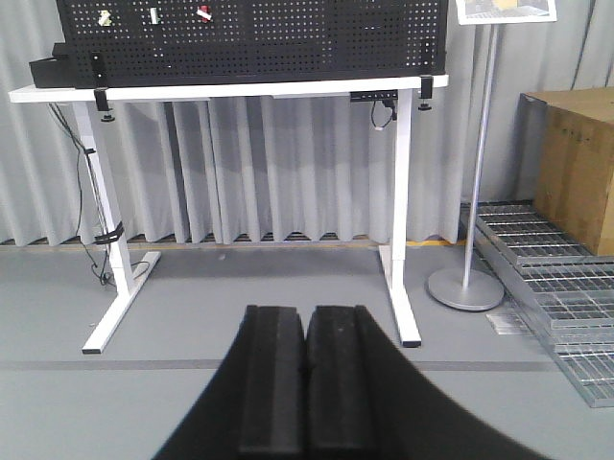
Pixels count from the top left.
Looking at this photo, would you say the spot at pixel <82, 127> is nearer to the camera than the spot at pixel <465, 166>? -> Yes
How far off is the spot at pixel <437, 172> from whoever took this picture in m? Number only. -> 2.10
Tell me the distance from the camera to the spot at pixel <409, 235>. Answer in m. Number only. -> 2.24
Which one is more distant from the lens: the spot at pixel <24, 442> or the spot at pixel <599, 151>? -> spot at pixel <599, 151>
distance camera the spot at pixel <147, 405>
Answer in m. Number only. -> 1.36
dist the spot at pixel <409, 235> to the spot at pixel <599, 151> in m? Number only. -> 0.88
